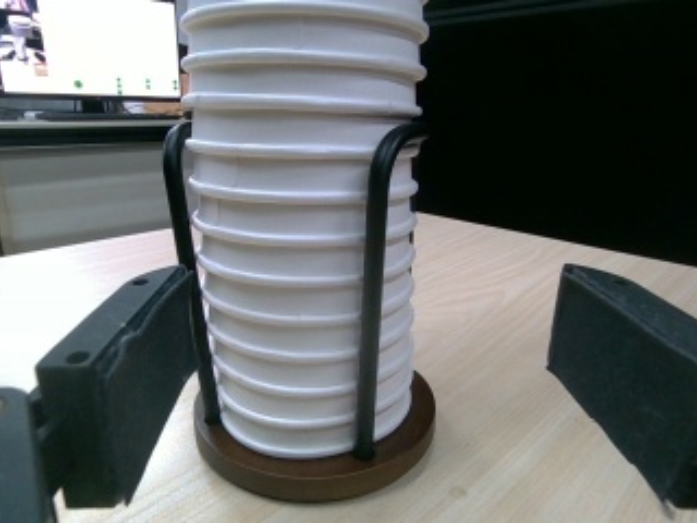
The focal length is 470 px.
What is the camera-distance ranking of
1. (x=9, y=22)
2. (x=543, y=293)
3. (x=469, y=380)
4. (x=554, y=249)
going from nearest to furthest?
1. (x=469, y=380)
2. (x=543, y=293)
3. (x=554, y=249)
4. (x=9, y=22)

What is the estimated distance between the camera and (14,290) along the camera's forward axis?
35.5cm

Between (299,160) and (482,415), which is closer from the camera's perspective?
(299,160)

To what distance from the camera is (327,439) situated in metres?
0.175

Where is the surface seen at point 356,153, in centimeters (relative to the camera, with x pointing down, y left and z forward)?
(-3.3, -0.2, 14.7)

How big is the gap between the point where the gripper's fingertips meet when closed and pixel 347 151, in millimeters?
52

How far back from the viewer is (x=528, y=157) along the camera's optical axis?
85.3 cm

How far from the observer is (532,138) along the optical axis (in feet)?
2.763

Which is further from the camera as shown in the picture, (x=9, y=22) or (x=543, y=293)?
(x=9, y=22)

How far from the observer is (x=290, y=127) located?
0.468 feet

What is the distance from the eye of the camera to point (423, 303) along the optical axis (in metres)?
0.351

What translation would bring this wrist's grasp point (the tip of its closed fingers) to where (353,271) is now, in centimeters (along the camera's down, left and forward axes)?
(-0.4, 0.2, 4.5)

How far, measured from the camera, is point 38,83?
1.453 m

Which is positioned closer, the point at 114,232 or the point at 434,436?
the point at 434,436

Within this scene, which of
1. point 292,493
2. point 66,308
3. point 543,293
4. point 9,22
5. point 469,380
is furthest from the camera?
point 9,22

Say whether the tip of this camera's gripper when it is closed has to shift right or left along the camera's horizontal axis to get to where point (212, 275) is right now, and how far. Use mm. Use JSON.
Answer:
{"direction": "left", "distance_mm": 54}

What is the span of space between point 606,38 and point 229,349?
0.794 meters

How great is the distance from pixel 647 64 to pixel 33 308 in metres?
0.817

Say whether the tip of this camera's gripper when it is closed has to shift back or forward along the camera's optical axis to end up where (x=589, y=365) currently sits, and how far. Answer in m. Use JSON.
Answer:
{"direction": "back", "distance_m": 0.020}

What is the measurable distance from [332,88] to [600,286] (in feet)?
0.301

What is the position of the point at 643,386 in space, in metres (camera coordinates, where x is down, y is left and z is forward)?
(0.021, -0.049, 0.080)

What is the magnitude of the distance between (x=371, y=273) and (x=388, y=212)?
0.024 m

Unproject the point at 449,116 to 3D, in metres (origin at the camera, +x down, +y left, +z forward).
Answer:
(-0.294, -0.204, 0.970)

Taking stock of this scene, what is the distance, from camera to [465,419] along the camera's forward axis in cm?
22.4

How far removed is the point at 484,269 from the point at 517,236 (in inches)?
5.70

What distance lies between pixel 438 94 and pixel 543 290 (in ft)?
2.285

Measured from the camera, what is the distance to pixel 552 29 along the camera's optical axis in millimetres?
781
